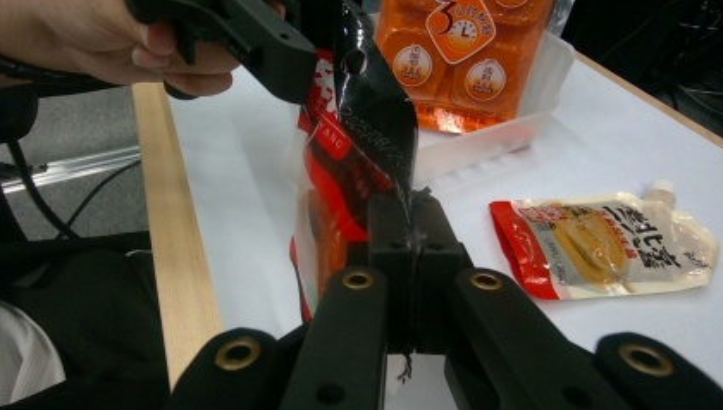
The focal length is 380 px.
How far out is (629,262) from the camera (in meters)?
0.267

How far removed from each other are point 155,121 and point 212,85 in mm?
244

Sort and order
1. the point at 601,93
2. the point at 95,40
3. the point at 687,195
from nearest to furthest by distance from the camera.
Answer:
the point at 95,40, the point at 687,195, the point at 601,93

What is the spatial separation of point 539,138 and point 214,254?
1.070ft

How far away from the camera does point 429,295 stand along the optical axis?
0.248 ft

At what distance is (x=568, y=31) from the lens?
147.8 cm

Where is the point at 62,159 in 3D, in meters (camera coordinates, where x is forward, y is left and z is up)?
(1.252, 1.005, 0.153)

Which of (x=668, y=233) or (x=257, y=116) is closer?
(x=668, y=233)

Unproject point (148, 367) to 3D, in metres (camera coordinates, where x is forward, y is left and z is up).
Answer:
(0.267, 0.152, -0.117)

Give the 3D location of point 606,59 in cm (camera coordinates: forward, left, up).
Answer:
(138.3, -91.5, 54.3)

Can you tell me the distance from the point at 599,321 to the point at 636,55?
1.517 m

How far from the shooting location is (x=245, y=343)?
0.186 feet

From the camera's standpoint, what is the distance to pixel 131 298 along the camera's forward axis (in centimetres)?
29.9

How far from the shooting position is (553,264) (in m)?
0.261

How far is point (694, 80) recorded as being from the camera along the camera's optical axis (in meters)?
1.654

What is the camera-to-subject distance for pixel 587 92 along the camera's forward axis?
0.442 meters

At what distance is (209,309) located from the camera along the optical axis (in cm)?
25.1

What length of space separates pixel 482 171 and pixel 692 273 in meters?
0.169

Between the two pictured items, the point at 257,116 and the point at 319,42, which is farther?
the point at 257,116

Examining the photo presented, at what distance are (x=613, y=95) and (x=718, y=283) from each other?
0.820 feet

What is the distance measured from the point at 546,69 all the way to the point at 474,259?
193 millimetres

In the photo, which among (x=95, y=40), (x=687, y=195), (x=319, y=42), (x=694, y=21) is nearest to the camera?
(x=319, y=42)

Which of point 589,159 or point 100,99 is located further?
point 100,99
